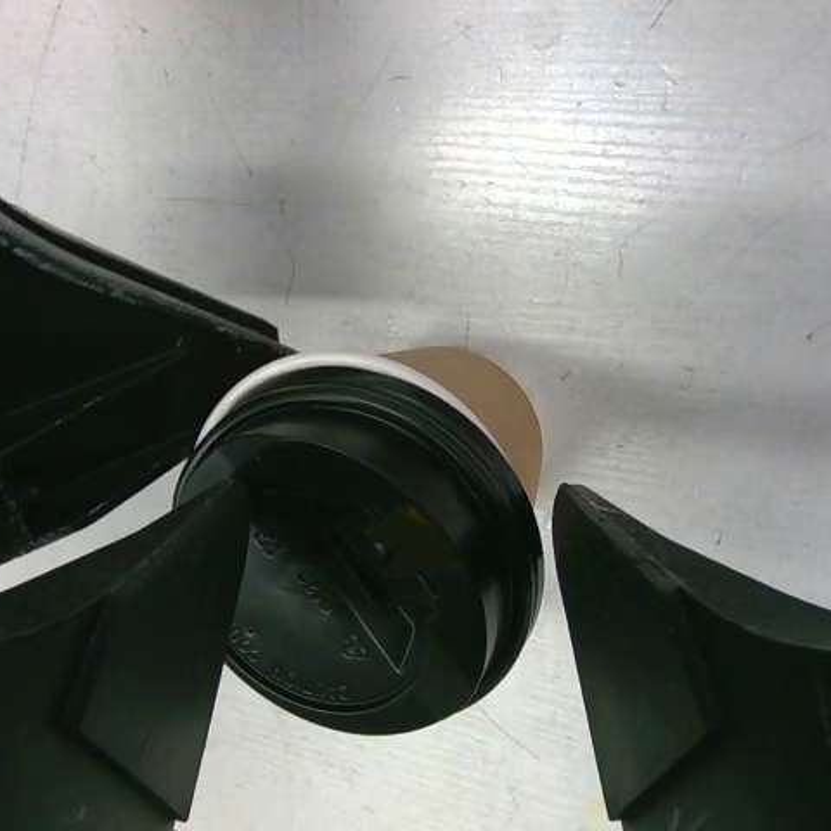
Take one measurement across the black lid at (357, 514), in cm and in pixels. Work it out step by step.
Physical size ≈ 8.0 cm
Opposite edges: (312, 370), (423, 725)
Size in the image = √((423 − 312)² + (725 − 370)²) = 372 px
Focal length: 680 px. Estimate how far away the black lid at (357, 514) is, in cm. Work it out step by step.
Distance = focal length × physical size ÷ size in the image = 680 × 8.0 ÷ 372 = 14.6 cm
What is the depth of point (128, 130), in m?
0.255
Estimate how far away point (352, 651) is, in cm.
14.6
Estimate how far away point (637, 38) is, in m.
0.191
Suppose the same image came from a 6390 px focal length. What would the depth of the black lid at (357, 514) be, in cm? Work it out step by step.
Distance = focal length × physical size ÷ size in the image = 6390 × 8.0 ÷ 372 = 137.4 cm
